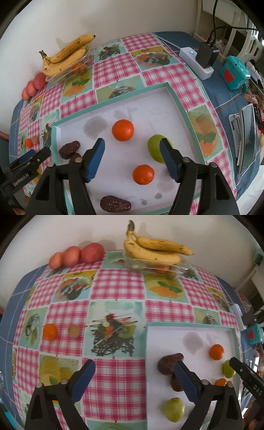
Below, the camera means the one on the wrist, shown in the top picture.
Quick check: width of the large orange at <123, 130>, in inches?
1.5 in
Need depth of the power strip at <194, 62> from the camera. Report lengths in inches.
8.1 in
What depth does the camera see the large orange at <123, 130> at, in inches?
6.4 in
